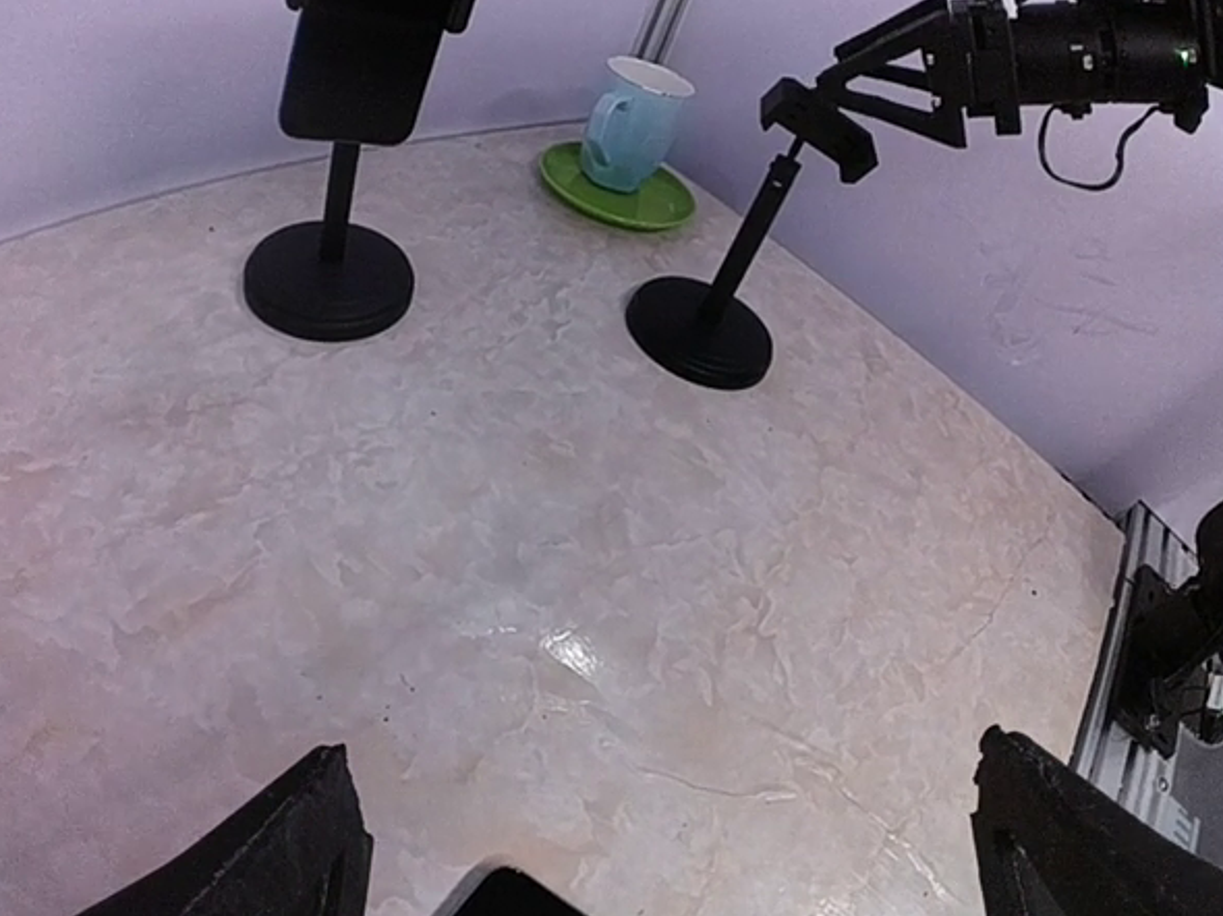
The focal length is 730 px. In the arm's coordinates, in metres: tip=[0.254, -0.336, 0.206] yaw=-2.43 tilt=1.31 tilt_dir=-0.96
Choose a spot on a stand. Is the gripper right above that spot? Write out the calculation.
Stand: at (328, 280)
Spot straight below the gripper: below the image
Gap right in the image: about -0.150 m
Gap up in the image: about 0.331 m
Image right, in the arm's axes = (cos(yaw), sin(yaw)) = (cos(-2.43), sin(-2.43)) = (-0.757, -0.653)
Image up, in the arm's axes = (-sin(yaw), cos(yaw)) = (0.653, -0.757)
Move = gap right * image right + gap up * image up = -0.150 * (-0.757, -0.653) + 0.331 * (0.653, -0.757) = (0.330, -0.153) m
Target = tip + move = (0.254, -0.336) + (0.330, -0.153) = (0.584, -0.489) m
Distance to move = sqrt(0.330^2 + (-0.153)^2) = 0.364 m
Lined up (within 0.02 m)? 0.364 >= 0.02, so no
